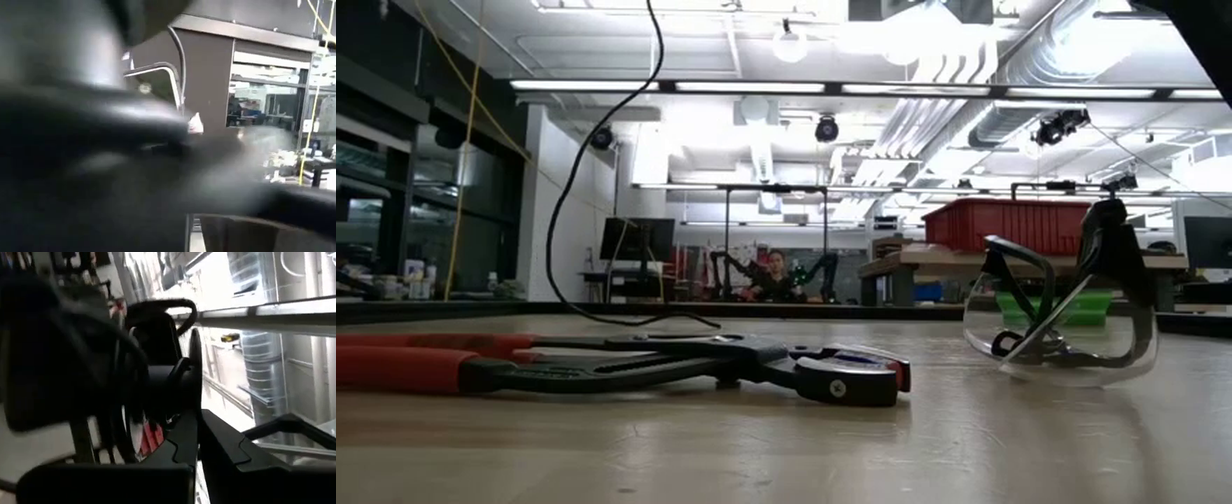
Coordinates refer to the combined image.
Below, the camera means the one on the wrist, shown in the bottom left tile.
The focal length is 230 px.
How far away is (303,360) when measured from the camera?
2587mm

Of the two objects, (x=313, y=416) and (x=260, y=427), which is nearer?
(x=260, y=427)

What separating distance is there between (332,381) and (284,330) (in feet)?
3.48

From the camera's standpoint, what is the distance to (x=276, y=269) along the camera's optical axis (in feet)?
7.80

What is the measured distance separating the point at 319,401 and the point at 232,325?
1.25m

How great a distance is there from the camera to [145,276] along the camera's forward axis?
5.44 metres

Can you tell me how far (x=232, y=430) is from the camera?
0.260 feet

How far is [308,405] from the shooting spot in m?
2.72

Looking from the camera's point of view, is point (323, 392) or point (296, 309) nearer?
point (296, 309)

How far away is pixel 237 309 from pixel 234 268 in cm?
73.9

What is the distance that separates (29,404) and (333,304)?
1470 mm

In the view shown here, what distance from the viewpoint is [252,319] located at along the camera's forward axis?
6.377 ft

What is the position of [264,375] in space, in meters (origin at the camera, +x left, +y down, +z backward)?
(-1.246, -0.040, -2.874)

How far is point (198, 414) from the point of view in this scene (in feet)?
0.32

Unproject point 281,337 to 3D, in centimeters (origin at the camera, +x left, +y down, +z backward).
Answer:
(-139.6, -50.2, -273.7)

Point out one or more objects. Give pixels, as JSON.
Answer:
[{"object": "round black reel", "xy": [158, 385]}]

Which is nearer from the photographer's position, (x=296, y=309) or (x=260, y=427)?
(x=260, y=427)

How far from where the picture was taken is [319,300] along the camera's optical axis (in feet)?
4.18
